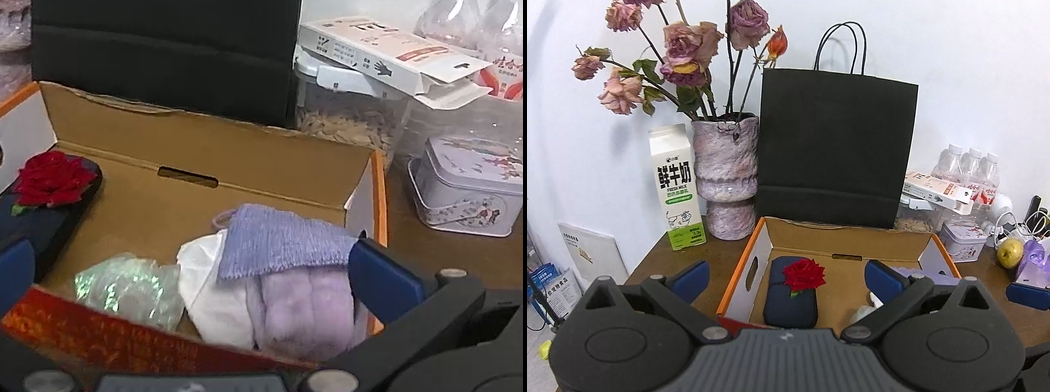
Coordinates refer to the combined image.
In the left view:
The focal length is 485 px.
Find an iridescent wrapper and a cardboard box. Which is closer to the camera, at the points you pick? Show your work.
Iridescent wrapper: pixel (127, 286), depth: about 26.4 cm
Cardboard box: pixel (211, 140), depth: about 42.7 cm
Depths: 26.4 < 42.7
Answer: iridescent wrapper
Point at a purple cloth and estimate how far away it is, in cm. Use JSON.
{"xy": [286, 244], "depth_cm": 29.0}
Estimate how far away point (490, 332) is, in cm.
7.4
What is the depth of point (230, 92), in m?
0.416
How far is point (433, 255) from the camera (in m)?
0.368
